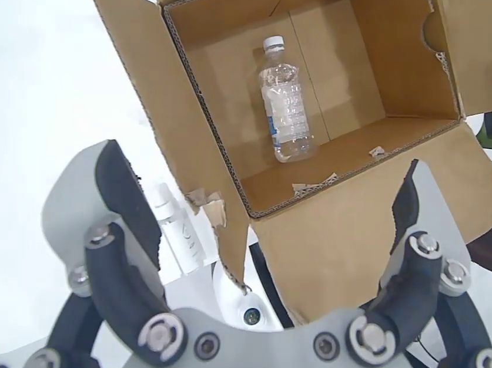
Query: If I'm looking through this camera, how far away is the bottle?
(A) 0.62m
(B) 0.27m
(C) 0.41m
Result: (C)
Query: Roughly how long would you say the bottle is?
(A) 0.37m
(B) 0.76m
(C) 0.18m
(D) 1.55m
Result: (C)
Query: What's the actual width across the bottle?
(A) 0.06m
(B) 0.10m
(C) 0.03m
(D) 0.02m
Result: (A)
